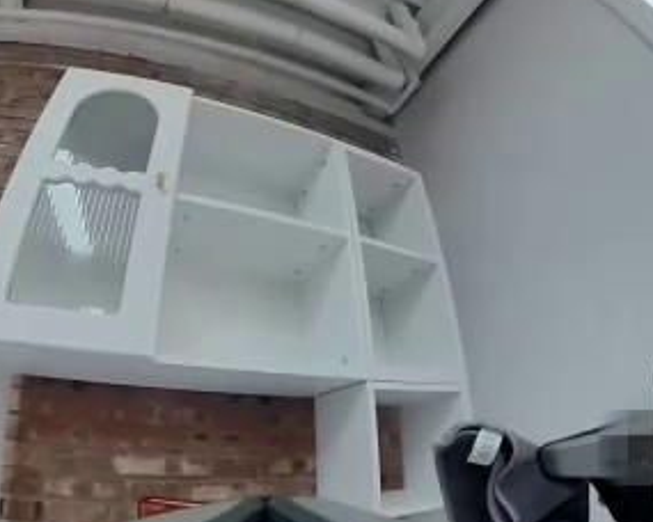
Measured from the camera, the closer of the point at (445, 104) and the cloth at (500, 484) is the cloth at (500, 484).
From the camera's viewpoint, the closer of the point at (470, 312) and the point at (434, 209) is the point at (470, 312).
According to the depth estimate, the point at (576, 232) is 1.0 m from the camera.
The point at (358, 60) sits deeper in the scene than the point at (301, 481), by 0.6 m.
